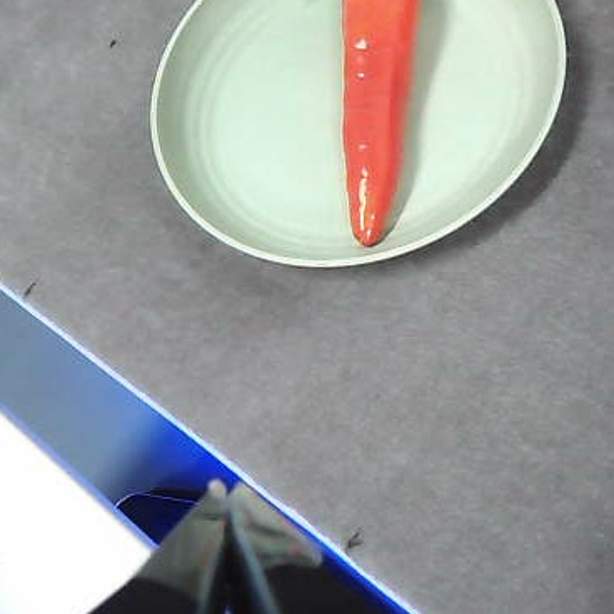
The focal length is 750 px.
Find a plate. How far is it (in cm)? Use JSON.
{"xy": [251, 122], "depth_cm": 40.0}
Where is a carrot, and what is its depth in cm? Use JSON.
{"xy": [381, 89], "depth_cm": 34.9}
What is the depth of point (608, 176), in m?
0.339
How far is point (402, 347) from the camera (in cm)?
34.3
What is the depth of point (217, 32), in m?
0.408
